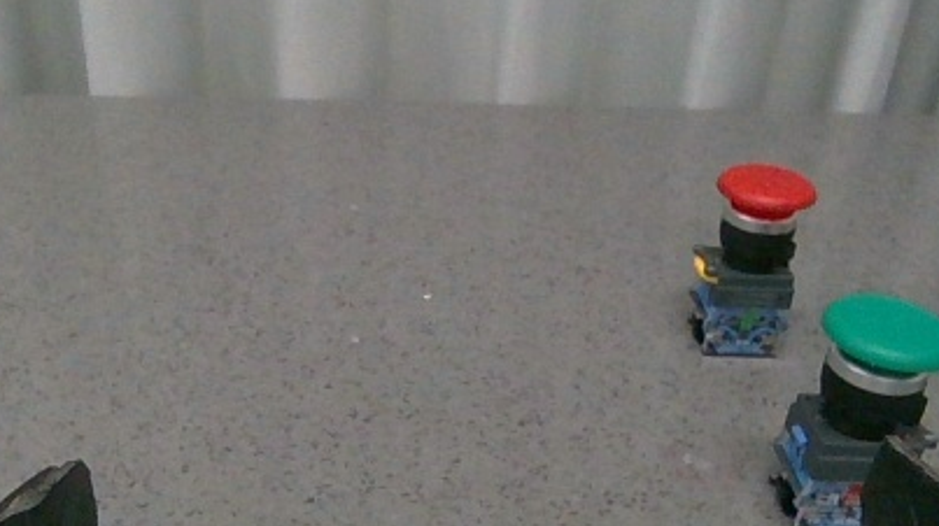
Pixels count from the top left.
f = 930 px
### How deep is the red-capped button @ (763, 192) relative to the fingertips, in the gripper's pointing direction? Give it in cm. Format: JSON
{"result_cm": 25.3}

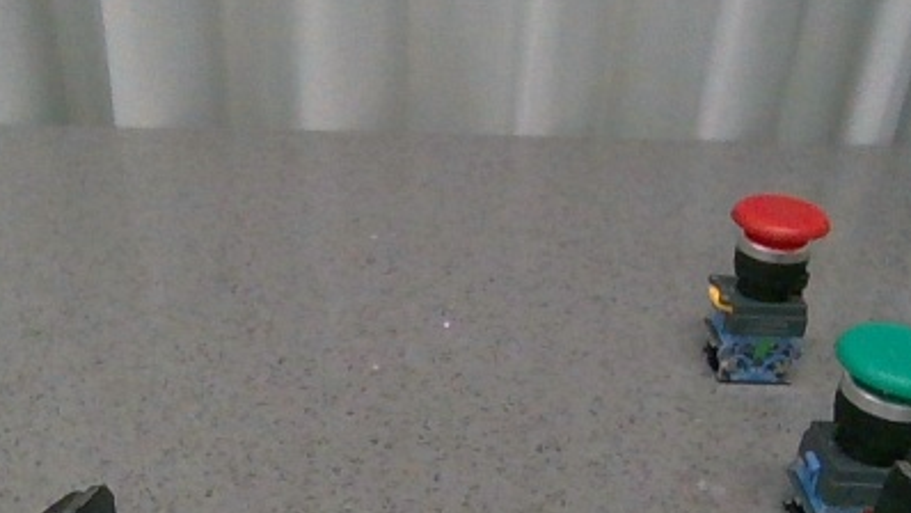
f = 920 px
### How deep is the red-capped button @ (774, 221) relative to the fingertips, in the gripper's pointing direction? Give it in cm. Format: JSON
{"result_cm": 25.3}

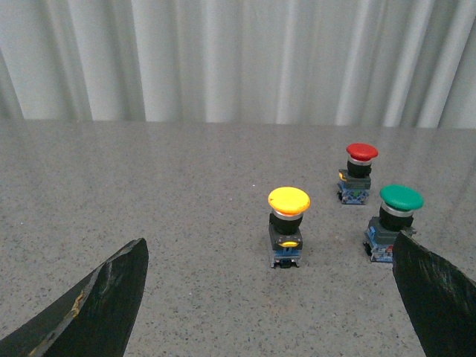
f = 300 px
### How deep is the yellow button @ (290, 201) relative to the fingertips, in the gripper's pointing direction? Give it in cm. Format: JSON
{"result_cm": 14.7}

